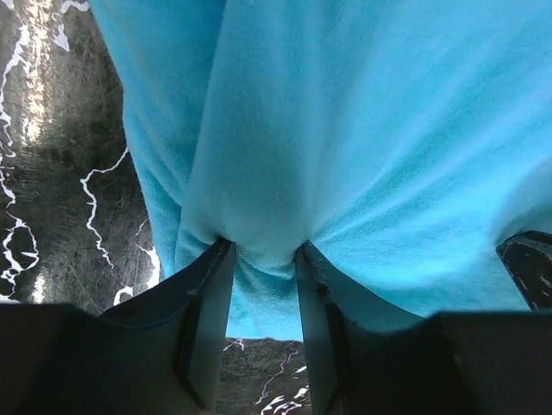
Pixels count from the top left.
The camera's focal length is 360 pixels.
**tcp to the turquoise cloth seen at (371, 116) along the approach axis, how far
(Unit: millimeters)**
Around 15 mm

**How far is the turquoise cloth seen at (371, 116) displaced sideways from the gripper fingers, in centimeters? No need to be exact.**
Right by 4 cm

